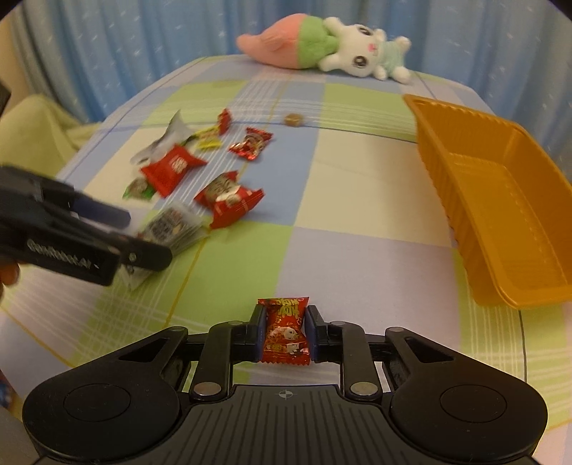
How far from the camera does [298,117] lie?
0.328 meters

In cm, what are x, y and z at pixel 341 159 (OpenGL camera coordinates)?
(6.4, 9.8, -28.4)

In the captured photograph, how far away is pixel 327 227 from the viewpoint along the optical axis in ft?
0.748

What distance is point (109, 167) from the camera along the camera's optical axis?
0.309 m

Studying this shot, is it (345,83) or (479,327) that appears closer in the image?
(479,327)

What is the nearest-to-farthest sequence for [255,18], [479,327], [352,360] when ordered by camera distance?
[352,360] → [479,327] → [255,18]

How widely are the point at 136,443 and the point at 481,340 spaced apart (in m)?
0.221

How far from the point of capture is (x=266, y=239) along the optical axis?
0.223 metres

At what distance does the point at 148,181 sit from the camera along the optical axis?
0.855 feet

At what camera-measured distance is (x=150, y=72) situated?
72.7cm

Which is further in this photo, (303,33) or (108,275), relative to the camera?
(303,33)

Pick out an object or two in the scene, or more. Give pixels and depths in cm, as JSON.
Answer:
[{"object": "ribbed orange plastic tray", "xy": [501, 200], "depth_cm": 24.4}, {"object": "checked tablecloth", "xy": [357, 221], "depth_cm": 23.1}, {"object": "small crinkly red foil-wrapped candy", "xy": [285, 331], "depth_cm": 12.9}]

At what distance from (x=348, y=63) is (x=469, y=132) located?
0.284 metres

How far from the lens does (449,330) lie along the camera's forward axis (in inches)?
6.56

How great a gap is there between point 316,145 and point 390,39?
598mm

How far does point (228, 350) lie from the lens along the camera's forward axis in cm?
7.5

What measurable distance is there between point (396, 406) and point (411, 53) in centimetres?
84.4

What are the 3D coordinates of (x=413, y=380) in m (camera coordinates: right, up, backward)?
(0.033, -0.034, -0.057)
